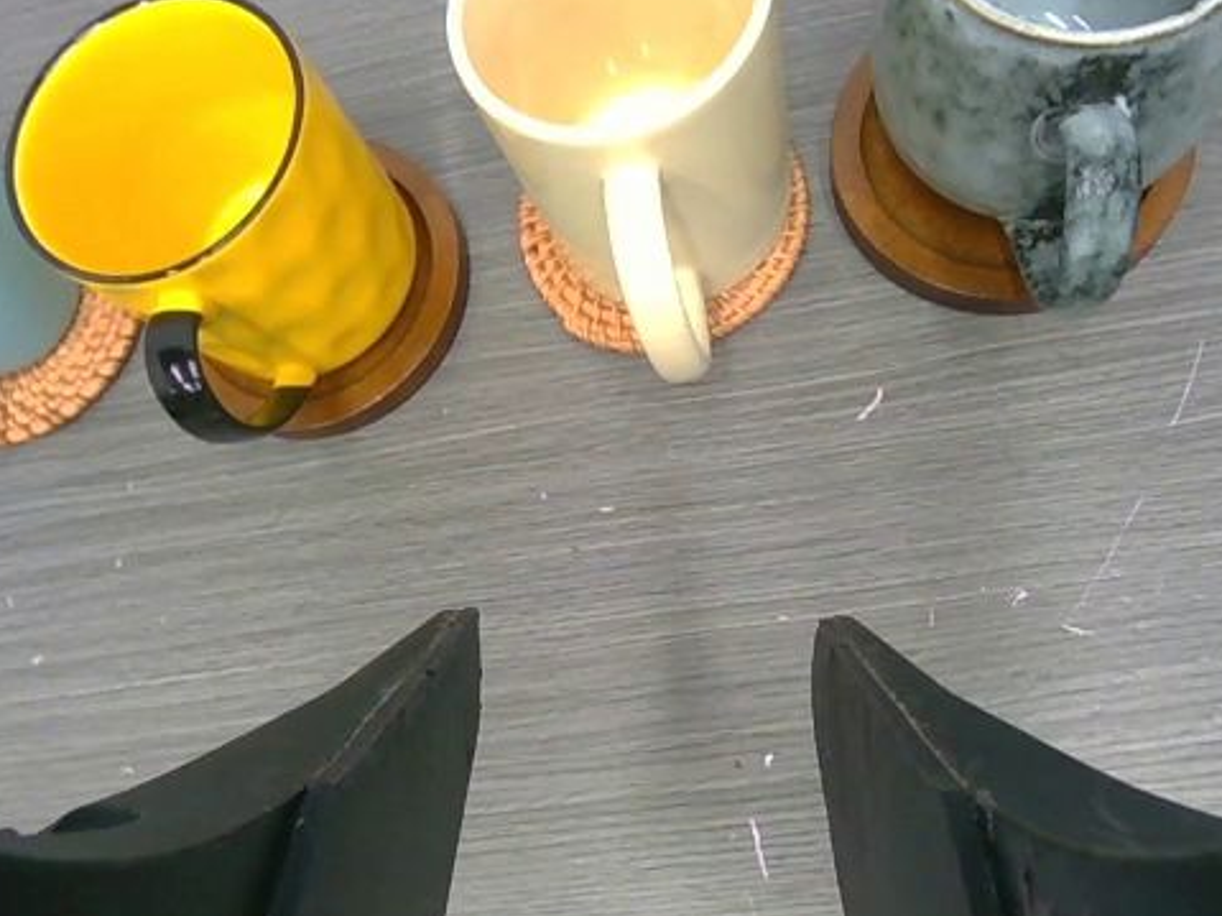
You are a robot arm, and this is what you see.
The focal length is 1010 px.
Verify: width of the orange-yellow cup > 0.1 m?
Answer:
No
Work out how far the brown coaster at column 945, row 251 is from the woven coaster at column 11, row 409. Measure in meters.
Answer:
0.328
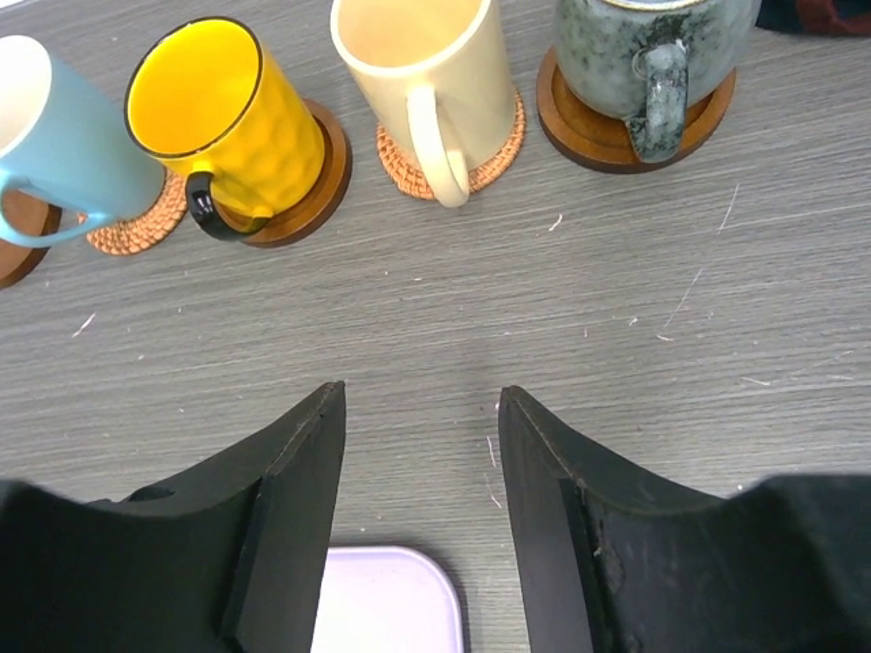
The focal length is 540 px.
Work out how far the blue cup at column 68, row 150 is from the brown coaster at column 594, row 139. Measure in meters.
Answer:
0.308
